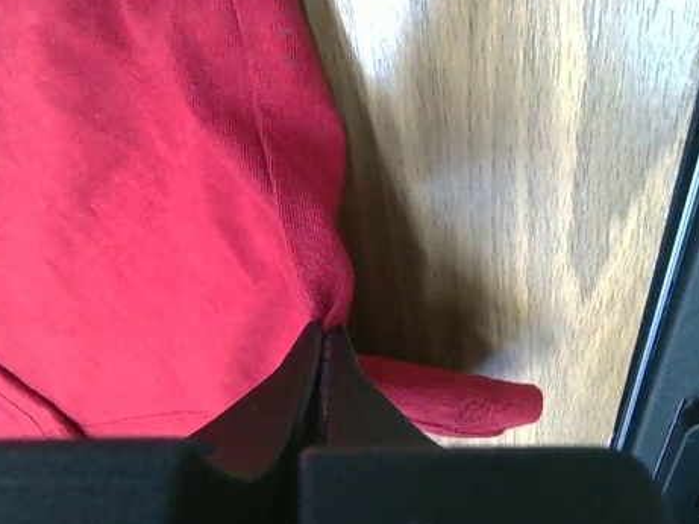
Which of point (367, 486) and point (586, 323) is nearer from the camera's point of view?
point (367, 486)

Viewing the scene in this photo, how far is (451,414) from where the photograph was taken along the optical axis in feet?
0.588

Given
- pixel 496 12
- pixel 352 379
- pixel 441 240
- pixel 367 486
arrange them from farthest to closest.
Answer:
pixel 441 240
pixel 496 12
pixel 352 379
pixel 367 486

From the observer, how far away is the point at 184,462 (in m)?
0.037

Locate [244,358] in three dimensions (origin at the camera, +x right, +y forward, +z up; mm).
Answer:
(-41, 233, -38)

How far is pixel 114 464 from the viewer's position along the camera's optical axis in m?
0.033

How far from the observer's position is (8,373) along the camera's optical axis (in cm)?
29.6

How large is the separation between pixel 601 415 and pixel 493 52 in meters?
0.138

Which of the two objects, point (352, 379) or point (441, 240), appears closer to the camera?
point (352, 379)

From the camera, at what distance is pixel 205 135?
166 millimetres

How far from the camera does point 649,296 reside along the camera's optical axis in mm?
171

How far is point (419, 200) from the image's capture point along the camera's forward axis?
17.0 centimetres

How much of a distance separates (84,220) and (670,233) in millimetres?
185

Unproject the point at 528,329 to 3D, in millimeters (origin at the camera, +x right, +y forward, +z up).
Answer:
(58, 192, -22)

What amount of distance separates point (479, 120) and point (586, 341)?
0.084 m

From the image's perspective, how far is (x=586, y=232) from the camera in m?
0.163

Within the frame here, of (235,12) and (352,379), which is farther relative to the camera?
(235,12)

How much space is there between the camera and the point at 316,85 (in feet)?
0.495

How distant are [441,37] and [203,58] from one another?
62 millimetres

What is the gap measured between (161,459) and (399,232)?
14.9 centimetres

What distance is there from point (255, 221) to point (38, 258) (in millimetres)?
102

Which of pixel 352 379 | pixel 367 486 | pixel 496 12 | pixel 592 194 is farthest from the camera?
pixel 592 194

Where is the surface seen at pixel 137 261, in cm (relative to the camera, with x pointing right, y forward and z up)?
(-7.7, 21.5, 0.0)
